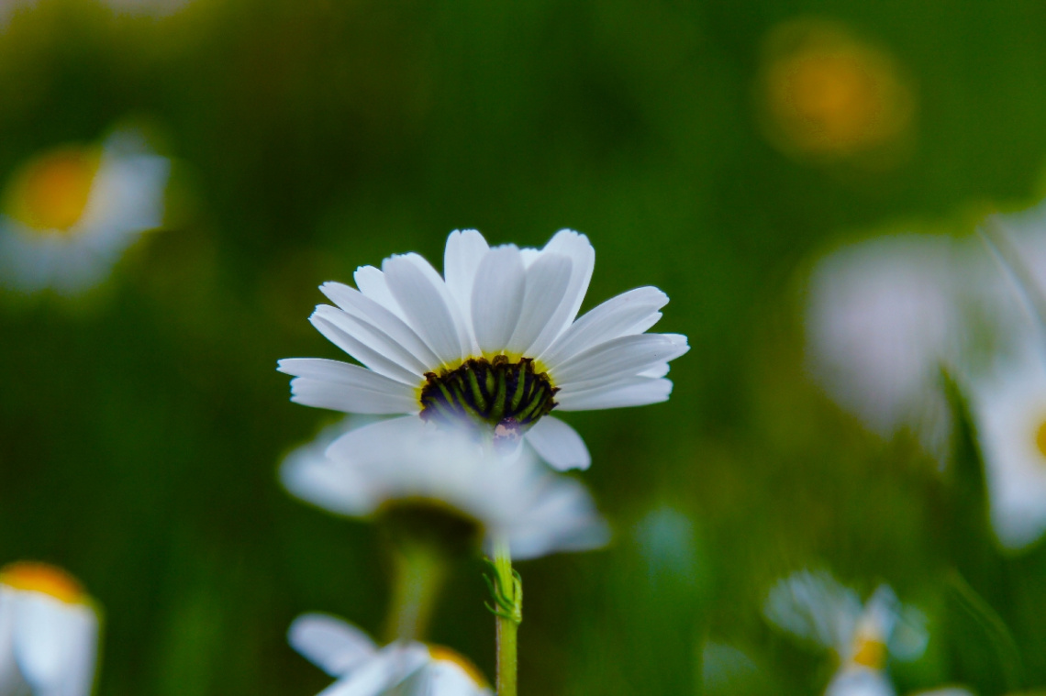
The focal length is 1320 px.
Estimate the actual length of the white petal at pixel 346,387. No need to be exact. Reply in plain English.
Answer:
The longest side of the white petal at pixel 346,387 is approximately 14 millimeters.
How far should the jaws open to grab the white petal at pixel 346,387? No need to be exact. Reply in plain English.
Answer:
The white petal at pixel 346,387 has a width of 5 millimeters.
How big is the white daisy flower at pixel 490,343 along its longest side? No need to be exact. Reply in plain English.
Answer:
The actual length of the white daisy flower at pixel 490,343 is close to 41 millimeters.
